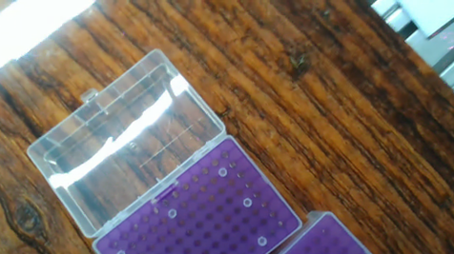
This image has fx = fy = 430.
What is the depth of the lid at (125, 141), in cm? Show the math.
True size ≈ 13.4 cm
Edge pixels: (56, 193), (194, 91)
Size in the image = √((194 - 56)² + (193 - 91)²) = 172 px
Distance from the camera = focal length · true size / size in the image = 430 · 13.4 / 172 = 33.5 cm
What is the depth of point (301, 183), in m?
0.34
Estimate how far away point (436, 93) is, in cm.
35.0
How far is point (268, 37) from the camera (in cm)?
35.1
